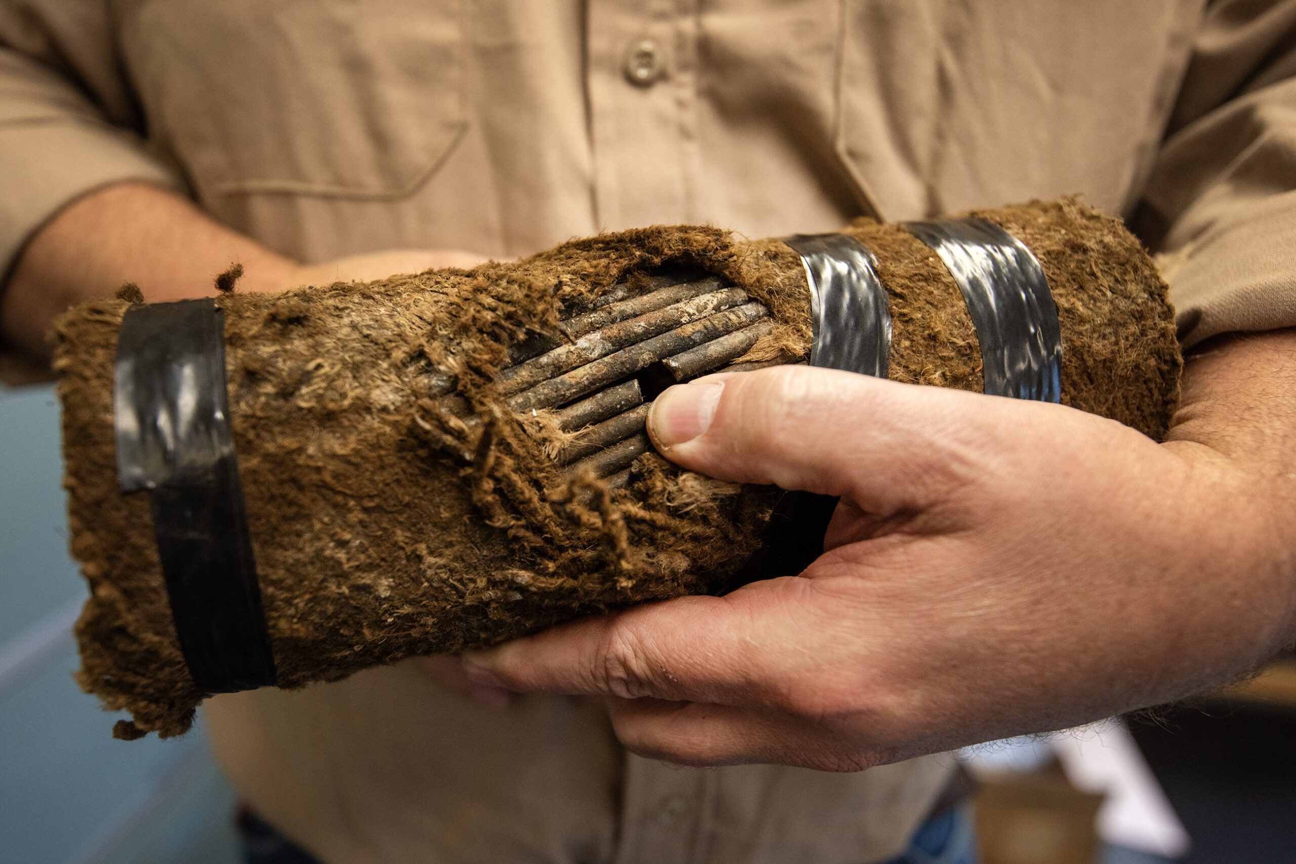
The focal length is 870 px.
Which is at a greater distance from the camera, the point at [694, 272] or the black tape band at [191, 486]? Checking the point at [694, 272] against the black tape band at [191, 486], the farther from the camera turns out to be the point at [694, 272].
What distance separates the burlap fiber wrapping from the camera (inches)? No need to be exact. The burlap fiber wrapping has a depth from the camera of 8 in.
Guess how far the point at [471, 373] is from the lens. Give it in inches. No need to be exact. From the lens, the point at [471, 373] is about 8 in away.
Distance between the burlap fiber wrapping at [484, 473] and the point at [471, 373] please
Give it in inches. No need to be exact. Going straight from the burlap fiber wrapping at [484, 473] to the point at [471, 373] covers 1 in.
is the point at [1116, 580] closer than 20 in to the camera yes
